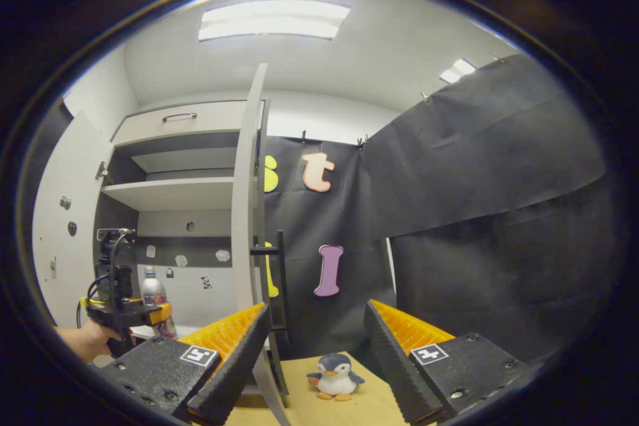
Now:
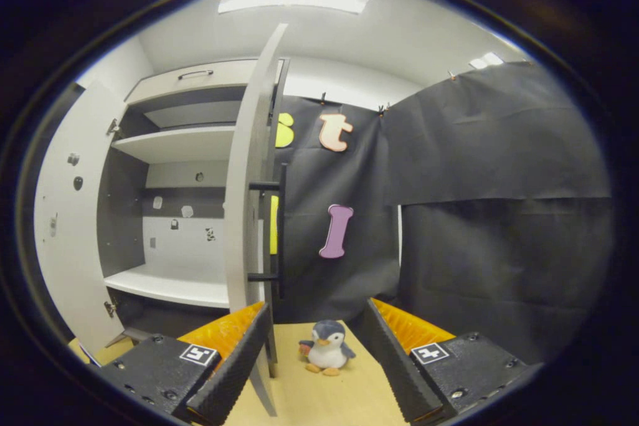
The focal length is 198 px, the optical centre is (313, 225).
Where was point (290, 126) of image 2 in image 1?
[274, 169]
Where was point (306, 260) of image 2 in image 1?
[303, 299]
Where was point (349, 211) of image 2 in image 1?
[339, 250]
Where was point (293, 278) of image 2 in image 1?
[292, 318]
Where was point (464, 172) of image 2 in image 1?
[446, 197]
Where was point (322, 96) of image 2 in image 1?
[303, 135]
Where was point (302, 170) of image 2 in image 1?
[290, 213]
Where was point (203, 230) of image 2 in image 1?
[199, 279]
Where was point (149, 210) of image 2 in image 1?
[143, 258]
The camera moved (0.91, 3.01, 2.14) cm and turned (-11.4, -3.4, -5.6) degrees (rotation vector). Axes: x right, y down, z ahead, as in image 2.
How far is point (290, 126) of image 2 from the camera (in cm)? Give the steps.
Same point in image 1: (274, 169)
Lens distortion: too large to triangulate
Depth by eye ≈ 92.0 cm
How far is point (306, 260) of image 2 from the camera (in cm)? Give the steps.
Same point in image 1: (303, 299)
Lens distortion: too large to triangulate
Depth by eye ≈ 97.2 cm
